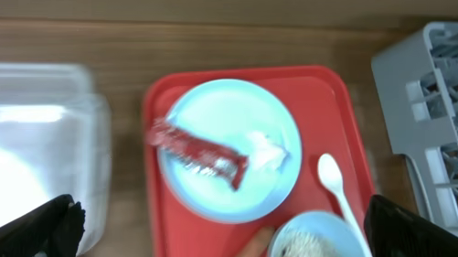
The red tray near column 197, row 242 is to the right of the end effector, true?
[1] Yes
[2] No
2
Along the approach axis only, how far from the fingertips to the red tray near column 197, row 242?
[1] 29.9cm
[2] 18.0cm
2
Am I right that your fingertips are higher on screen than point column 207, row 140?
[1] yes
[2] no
2
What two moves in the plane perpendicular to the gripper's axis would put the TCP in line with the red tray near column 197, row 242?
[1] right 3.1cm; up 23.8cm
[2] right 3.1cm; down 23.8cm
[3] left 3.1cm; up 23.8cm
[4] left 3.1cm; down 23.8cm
4
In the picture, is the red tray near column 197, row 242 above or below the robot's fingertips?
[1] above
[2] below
2
